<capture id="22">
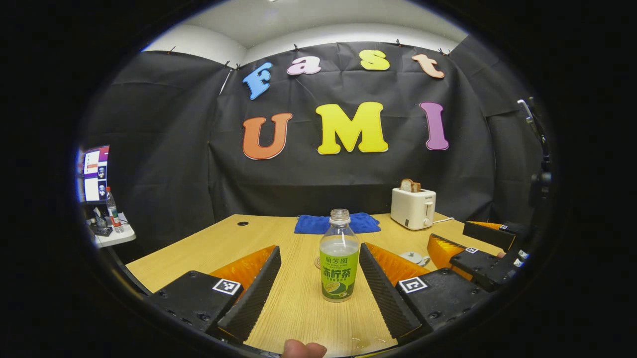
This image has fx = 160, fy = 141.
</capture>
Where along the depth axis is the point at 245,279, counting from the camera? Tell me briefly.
8.3 centimetres.
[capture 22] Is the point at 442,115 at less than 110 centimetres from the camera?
yes
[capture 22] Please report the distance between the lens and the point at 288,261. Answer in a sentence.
The camera is 35.9 centimetres from the point at 288,261.
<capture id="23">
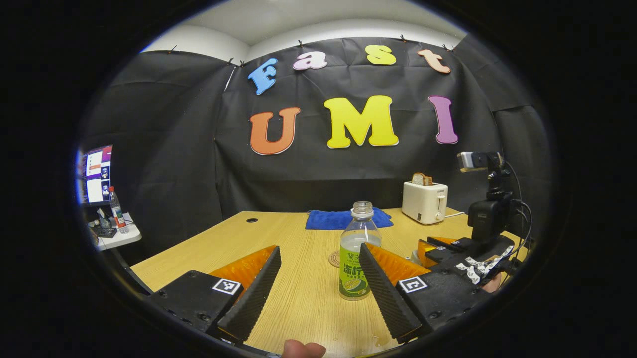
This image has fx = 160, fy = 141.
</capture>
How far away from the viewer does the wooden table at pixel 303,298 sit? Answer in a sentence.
The depth is 21.1 centimetres.
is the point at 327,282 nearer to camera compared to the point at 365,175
yes
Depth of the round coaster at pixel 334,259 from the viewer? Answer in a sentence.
That's 34.2 centimetres.
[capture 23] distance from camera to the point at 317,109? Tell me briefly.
Approximately 73.5 centimetres.
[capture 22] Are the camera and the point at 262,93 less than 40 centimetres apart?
no
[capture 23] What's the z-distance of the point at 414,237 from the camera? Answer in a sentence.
I'd estimate 39.7 centimetres.
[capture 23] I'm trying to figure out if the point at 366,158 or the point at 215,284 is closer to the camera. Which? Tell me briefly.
Closer: the point at 215,284
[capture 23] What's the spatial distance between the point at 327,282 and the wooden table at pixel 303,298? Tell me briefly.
6.6 centimetres
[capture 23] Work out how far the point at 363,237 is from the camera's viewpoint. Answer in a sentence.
The camera is 18.1 centimetres from the point at 363,237.
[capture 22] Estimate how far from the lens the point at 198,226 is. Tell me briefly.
67.3 centimetres, roughly.
